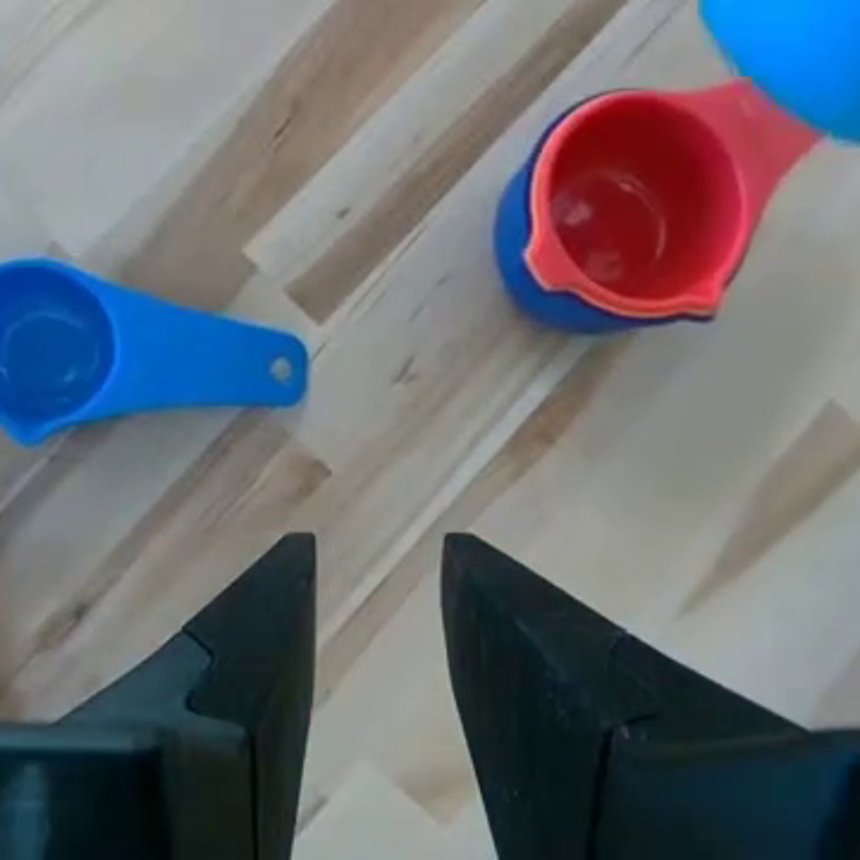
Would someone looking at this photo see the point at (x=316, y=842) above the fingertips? no
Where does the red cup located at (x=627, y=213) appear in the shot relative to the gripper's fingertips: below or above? above
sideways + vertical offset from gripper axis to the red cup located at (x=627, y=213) right: 0.113m and up: 0.034m
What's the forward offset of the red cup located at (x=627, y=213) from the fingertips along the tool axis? 0.227m
